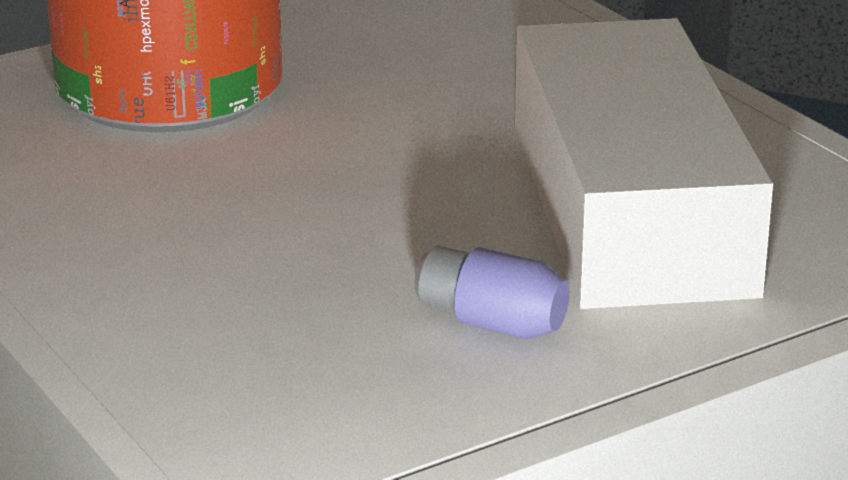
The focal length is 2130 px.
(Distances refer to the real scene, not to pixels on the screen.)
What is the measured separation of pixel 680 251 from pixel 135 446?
15.6cm

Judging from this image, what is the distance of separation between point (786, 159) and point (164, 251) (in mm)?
194

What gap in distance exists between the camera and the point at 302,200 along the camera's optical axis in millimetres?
628

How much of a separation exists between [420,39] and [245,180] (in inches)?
4.72

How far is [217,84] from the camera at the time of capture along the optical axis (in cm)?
66.2

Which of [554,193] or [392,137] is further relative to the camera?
[392,137]

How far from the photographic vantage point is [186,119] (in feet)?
2.177

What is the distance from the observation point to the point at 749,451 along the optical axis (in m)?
0.548

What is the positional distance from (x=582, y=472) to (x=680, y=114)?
0.128 m

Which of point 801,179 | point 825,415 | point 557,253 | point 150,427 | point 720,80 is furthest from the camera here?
point 720,80

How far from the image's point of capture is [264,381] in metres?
0.540

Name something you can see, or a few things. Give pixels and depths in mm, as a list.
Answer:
- block (640, 165): 571 mm

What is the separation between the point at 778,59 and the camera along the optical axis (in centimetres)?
433.6

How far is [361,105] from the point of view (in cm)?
68.7

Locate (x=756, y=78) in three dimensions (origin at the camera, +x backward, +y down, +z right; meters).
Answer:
(-4.375, -0.332, 0.684)

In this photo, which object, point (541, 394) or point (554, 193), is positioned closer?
point (541, 394)

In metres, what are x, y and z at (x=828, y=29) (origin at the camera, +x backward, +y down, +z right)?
(-4.260, -0.422, 0.810)

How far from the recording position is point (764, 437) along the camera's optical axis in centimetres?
54.9
